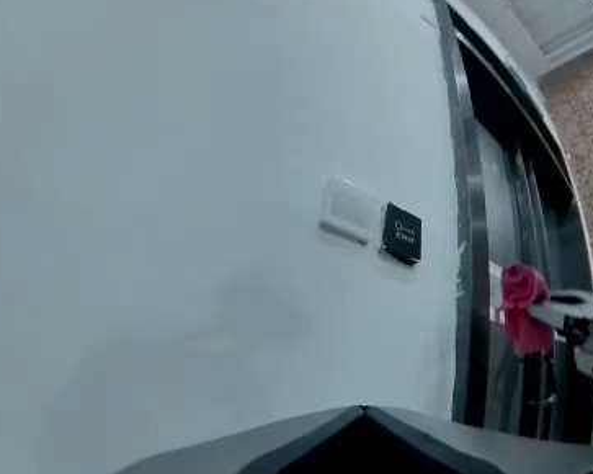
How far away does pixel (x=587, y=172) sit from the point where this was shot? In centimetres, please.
137.7
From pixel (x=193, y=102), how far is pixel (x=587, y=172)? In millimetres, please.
3164
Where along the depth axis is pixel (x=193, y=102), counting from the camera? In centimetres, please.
32.7
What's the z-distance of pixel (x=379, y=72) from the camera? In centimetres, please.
51.4
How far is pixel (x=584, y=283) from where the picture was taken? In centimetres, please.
96.9
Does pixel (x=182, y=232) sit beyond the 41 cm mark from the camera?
no
